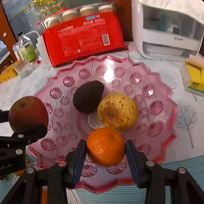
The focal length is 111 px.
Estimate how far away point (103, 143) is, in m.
0.101
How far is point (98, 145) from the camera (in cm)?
10.2
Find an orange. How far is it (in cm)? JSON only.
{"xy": [105, 146], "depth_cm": 10.0}
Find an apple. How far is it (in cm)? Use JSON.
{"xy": [27, 113], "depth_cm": 11.7}
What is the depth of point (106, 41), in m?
0.328
